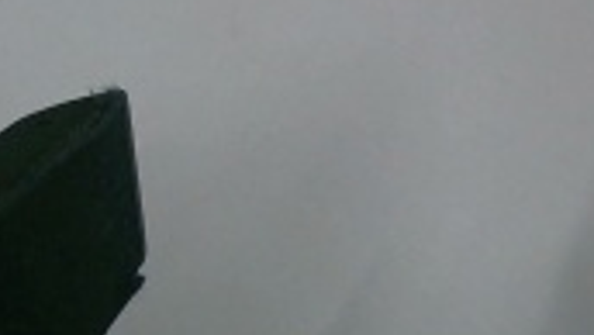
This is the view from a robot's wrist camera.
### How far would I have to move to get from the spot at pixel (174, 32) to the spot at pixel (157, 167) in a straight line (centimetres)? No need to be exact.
My estimate is 4 centimetres.

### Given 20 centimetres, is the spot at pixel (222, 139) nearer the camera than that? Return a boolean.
True

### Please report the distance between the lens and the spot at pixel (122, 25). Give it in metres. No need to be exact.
The camera is 0.19 metres from the spot at pixel (122, 25).

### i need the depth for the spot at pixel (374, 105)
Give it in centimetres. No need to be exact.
Around 17 centimetres.

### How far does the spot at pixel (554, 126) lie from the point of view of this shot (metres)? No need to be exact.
Looks like 0.17 metres.

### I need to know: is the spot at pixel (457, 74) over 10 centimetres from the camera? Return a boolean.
True

